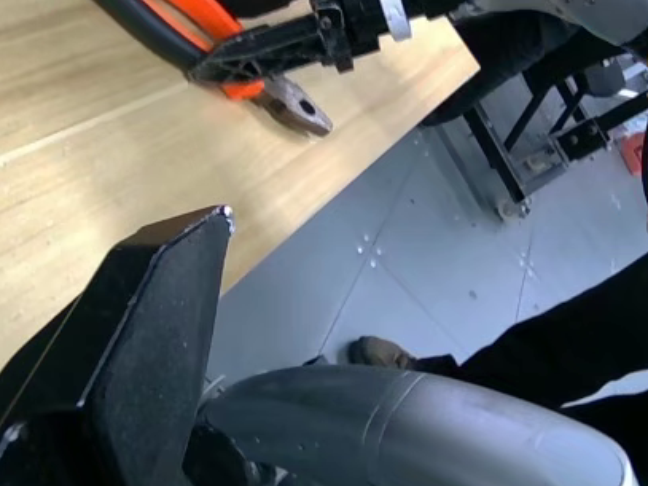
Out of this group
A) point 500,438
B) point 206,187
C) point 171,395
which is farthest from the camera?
point 500,438

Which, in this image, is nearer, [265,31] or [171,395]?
[171,395]

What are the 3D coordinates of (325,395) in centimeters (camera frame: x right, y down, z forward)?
(0.2, 12.1, 51.4)

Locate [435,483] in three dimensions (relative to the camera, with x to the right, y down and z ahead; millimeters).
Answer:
(77, 165, 436)

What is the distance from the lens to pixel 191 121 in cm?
31.7

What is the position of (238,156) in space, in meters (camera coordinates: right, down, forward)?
(-0.044, -0.045, 0.329)

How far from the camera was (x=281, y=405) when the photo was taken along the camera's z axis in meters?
0.55

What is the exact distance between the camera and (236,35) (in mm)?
321

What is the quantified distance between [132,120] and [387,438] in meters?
0.29

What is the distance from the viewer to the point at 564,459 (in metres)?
0.40

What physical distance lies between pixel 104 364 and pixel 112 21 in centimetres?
28.4

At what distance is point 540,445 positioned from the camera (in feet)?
1.36

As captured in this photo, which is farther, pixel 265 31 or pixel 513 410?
pixel 513 410

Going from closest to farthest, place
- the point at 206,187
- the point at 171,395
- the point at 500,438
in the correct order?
the point at 171,395, the point at 206,187, the point at 500,438

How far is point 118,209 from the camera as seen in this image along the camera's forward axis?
273mm

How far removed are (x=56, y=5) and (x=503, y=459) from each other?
1.210ft

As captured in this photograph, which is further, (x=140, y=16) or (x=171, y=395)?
(x=140, y=16)

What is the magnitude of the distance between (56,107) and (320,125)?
0.492ft

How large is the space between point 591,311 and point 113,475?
865mm

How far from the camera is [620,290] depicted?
0.81 metres

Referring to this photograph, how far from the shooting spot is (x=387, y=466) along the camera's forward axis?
0.46 meters

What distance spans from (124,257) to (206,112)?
0.848 ft

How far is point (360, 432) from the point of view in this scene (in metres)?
0.47
